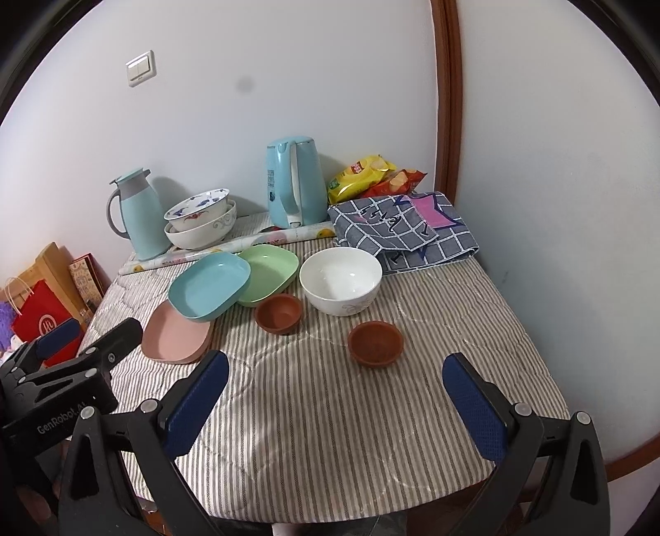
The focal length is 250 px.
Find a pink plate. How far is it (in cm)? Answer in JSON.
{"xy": [175, 339], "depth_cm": 36.0}
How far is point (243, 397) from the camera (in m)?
0.29
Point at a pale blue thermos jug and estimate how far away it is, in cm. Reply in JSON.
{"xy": [140, 207], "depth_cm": 47.8}
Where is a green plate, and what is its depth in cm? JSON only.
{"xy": [273, 266], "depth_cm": 48.4}
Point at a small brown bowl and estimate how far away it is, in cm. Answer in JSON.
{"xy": [374, 343], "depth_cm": 33.6}
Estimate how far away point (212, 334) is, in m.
0.37
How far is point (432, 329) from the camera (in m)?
0.35
